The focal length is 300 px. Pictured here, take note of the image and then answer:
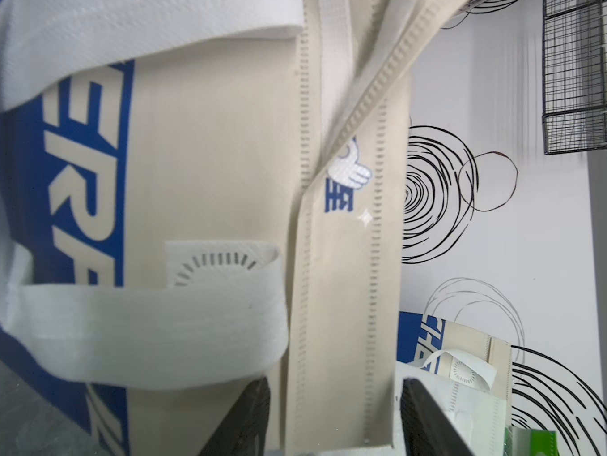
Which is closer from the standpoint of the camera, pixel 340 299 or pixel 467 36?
pixel 340 299

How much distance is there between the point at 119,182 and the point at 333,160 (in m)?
0.065

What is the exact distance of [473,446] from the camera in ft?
0.526

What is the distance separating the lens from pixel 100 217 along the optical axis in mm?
102

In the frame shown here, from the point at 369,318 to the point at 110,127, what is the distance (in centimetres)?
9.5

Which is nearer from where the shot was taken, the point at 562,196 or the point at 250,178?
the point at 250,178

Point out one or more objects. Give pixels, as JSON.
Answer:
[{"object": "white carry strap", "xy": [148, 340]}]

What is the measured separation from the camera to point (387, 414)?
0.099 meters

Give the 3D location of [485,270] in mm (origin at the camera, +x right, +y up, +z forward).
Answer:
(373, -81, 575)

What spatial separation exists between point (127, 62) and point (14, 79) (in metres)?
0.039

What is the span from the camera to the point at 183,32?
83 millimetres

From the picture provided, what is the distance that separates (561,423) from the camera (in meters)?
0.468

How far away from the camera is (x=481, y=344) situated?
0.363 m

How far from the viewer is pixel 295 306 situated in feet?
0.311

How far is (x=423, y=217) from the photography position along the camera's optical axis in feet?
2.193

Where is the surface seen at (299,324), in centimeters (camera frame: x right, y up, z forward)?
(-0.1, -2.8, 9.6)

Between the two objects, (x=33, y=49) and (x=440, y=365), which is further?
(x=440, y=365)

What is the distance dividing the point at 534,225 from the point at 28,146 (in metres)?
0.680
